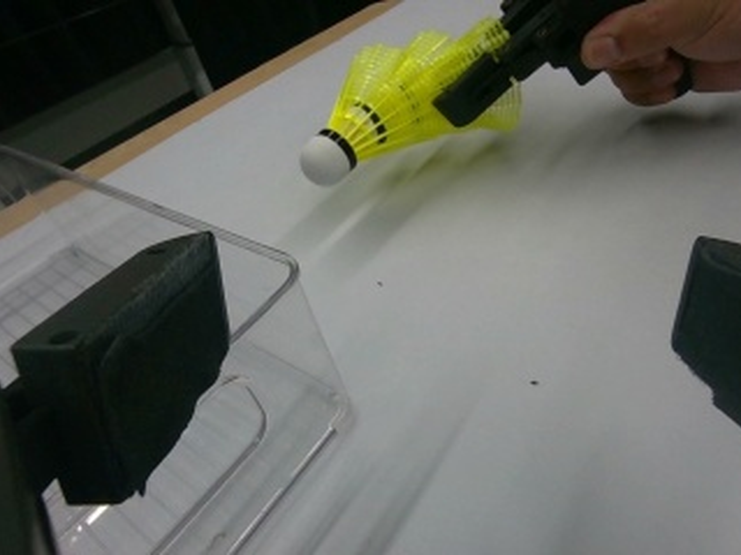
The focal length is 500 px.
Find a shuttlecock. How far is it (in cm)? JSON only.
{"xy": [385, 119], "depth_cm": 27.8}
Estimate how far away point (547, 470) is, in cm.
17.2
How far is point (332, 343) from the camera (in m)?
0.232
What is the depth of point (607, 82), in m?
0.386
